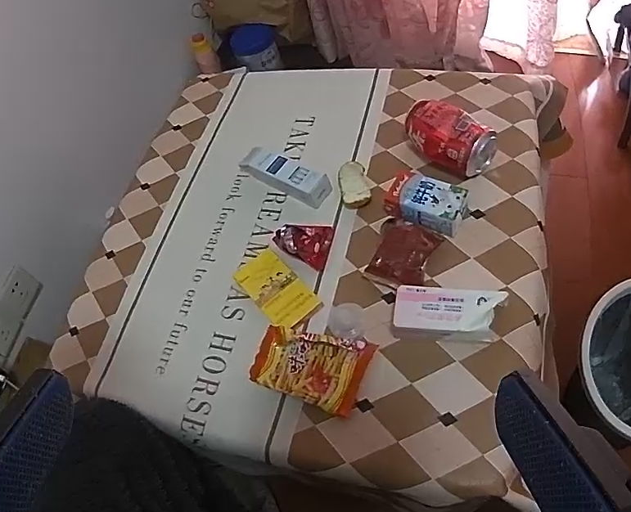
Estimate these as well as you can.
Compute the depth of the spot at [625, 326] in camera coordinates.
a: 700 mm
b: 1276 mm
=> a: 700 mm
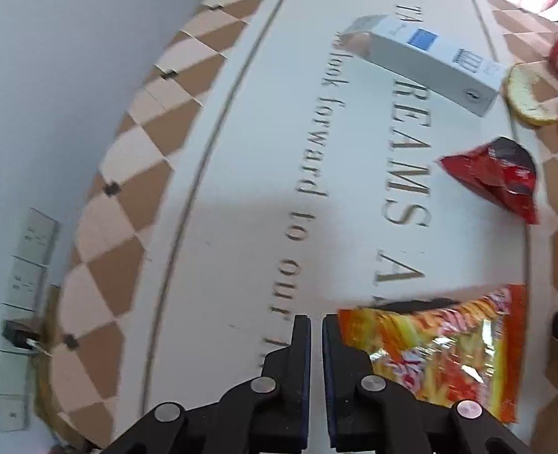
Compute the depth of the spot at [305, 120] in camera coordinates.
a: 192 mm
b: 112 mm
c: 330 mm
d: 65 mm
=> a: 192 mm
